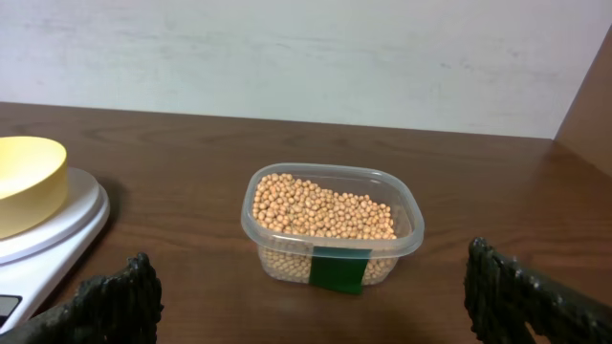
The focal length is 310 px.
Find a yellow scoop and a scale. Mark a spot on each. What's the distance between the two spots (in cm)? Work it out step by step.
Yellow scoop: pixel (32, 156), depth ≈ 31.0 cm
Scale: pixel (41, 252), depth ≈ 26.8 cm
Difference across the image ≈ 9.7 cm
Depth difference = 31.0 - 26.8 = 4.2 cm
Distance = √(difference across the image² + depth difference²) = √(9.7² + 4.2²) = 10.6 cm
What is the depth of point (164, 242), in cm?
32.3
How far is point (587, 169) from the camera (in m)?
0.543
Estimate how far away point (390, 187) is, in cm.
32.2
